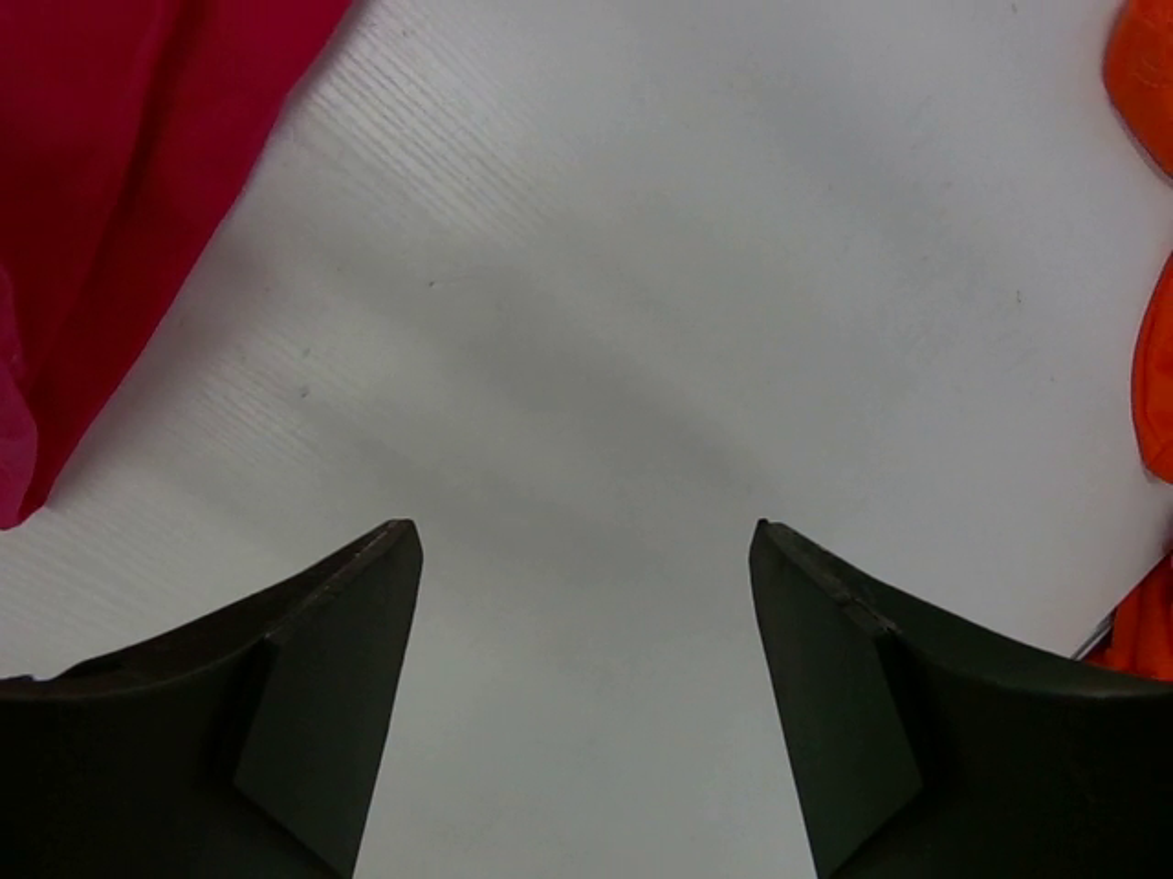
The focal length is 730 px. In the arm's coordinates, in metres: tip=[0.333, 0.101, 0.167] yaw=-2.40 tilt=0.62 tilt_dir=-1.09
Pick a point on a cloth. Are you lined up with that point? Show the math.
Cloth: at (140, 105)
Spot straight below the gripper: (519, 390)
Error right in the image ≈ -0.130 m
Error up in the image ≈ 0.110 m
Image right, in the arm's axes = (cos(yaw), sin(yaw)) = (cos(-2.40), sin(-2.40)) = (-0.737, -0.675)
Image up, in the arm's axes = (-sin(yaw), cos(yaw)) = (0.675, -0.737)
Move = error right × image right + error up × image up = -0.130 × (-0.737, -0.675) + 0.110 × (0.675, -0.737) = (0.170, 0.007) m
Goal = tip + move = (0.333, 0.101) + (0.170, 0.007) = (0.503, 0.108) m
Length of the move = √(0.170² + 0.007²) = 0.170 m
Lined up (within 0.02 m)? 0.170 ≥ 0.02, so no
